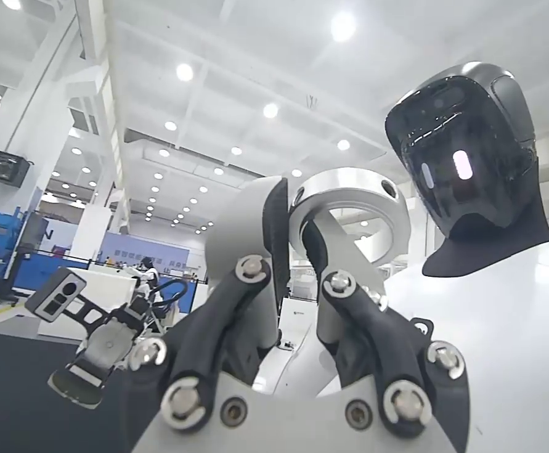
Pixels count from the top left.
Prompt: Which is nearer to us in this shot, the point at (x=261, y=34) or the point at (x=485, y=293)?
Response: point at (x=485, y=293)

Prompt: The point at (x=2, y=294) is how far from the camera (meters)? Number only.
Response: 5.30

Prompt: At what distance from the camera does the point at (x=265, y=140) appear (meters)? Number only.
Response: 7.02

